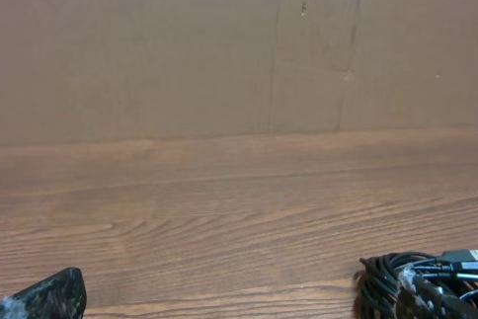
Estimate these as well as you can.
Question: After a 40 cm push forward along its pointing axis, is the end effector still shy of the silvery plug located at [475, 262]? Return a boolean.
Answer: False

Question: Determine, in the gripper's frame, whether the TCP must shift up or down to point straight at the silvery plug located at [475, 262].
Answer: Down

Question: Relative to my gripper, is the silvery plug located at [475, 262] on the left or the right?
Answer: Right

